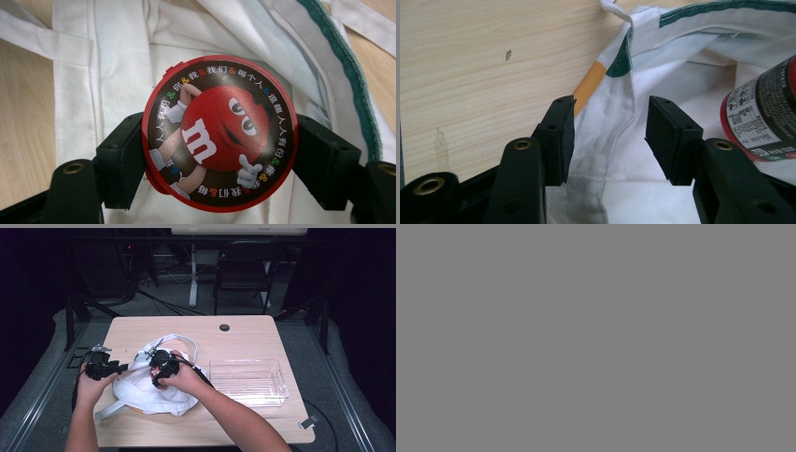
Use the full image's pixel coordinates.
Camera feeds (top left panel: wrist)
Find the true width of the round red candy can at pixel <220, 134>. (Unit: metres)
0.062
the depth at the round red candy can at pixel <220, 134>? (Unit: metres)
0.079
